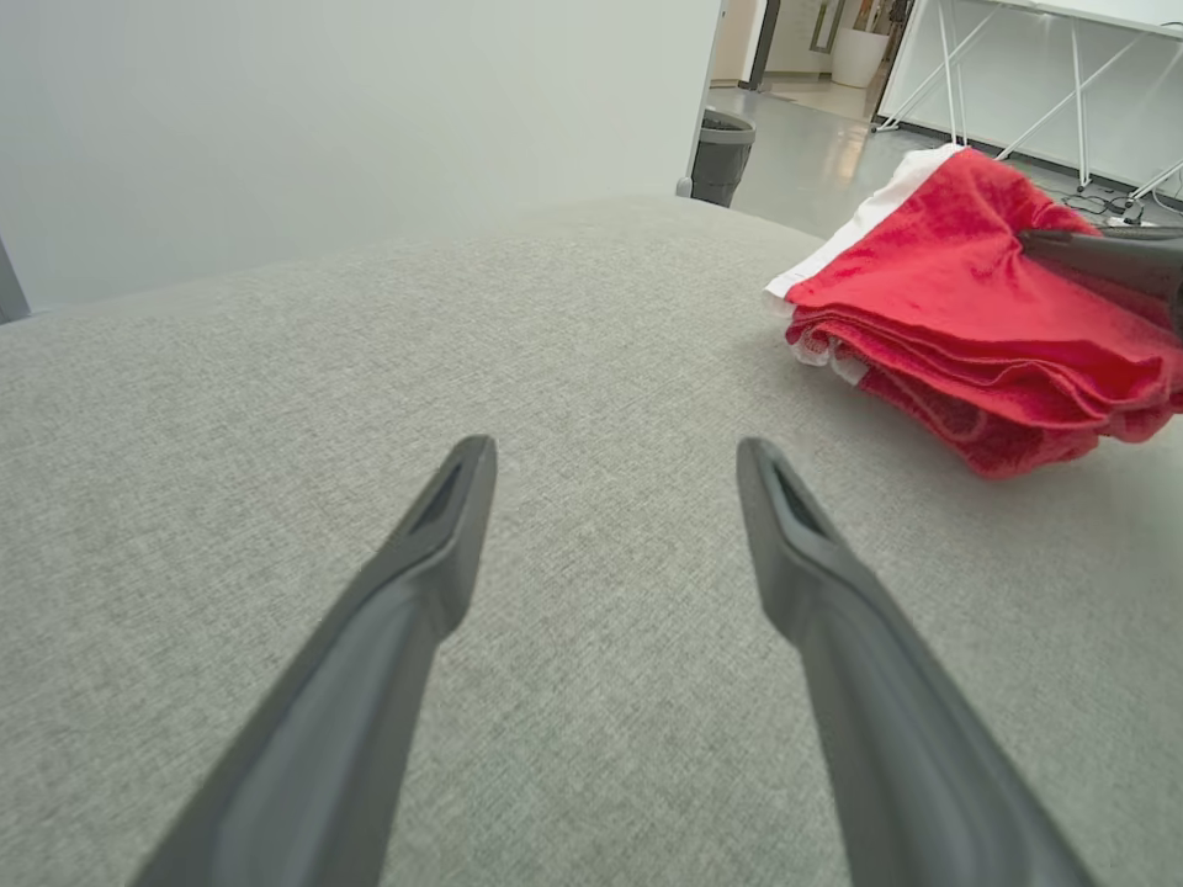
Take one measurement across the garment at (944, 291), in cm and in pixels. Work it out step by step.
Actual span ≈ 15.0 cm
Opposite edges: (862, 205), (1092, 447)
Apparent span = √((1092 − 862)² + (447 − 205)²) = 334 px
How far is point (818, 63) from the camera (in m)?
3.962
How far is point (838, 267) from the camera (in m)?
0.281
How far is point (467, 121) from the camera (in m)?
0.717
